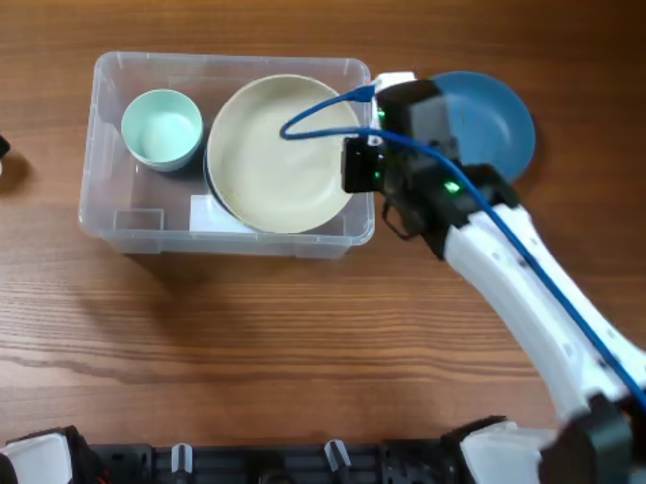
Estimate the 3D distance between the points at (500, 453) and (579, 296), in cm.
20.9
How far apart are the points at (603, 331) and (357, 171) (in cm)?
32.5
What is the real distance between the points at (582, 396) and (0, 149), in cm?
55.3
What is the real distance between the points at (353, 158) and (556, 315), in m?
0.30
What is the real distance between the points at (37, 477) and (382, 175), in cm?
45.8
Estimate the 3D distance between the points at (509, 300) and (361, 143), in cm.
26.9
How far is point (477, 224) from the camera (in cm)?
51.7
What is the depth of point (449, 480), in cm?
70.9
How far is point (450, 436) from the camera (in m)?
0.70
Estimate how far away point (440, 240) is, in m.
0.55
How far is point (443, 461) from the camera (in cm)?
70.6
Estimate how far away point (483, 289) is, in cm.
52.5
